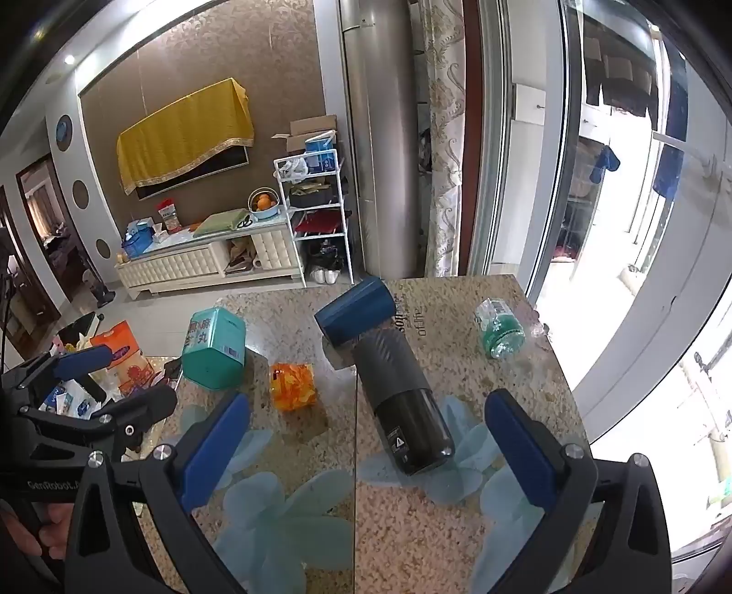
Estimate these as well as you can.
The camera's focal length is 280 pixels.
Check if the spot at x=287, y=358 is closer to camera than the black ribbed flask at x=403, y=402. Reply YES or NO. NO.
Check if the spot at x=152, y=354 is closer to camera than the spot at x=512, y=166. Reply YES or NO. NO.
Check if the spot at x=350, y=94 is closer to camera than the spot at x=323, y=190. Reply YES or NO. YES.
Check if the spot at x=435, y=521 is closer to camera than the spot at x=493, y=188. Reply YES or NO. YES.
